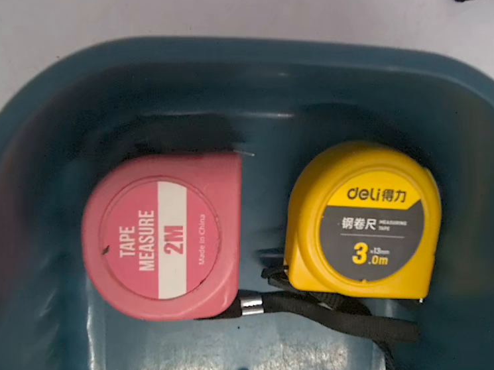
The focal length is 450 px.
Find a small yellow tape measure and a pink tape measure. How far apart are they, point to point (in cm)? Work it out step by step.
Small yellow tape measure: pixel (365, 207), depth ≈ 15.7 cm
Pink tape measure: pixel (161, 209), depth ≈ 15.3 cm
Offset across the image ≈ 7.1 cm
Depth offset = 15.7 − 15.3 = 0.4 cm
Total distance = √(offset across the image² + depth offset²) = √(7.1² + 0.4²) = 7.1 cm
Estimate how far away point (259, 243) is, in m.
0.182
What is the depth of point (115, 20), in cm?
16.3
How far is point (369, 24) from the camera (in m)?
0.173
